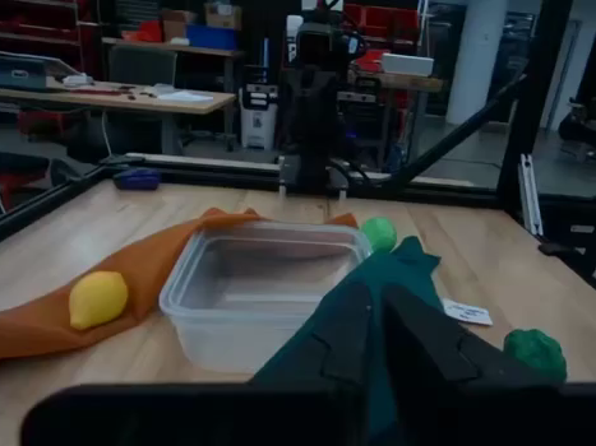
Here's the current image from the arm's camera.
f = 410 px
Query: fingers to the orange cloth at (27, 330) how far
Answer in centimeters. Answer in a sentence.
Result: The distance from the fingertips to the orange cloth is 31.0 centimetres.
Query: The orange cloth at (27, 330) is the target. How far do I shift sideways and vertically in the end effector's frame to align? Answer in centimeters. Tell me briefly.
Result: Shift 23.9 centimetres left and 11.4 centimetres down.
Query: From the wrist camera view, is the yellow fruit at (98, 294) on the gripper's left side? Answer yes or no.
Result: yes
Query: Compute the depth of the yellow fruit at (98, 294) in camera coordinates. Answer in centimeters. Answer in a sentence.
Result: The yellow fruit at (98, 294) has a depth from the camera of 34.9 centimetres.
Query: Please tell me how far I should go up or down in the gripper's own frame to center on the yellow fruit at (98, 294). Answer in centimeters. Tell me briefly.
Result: It's 11.3 centimetres down in the gripper's frame.
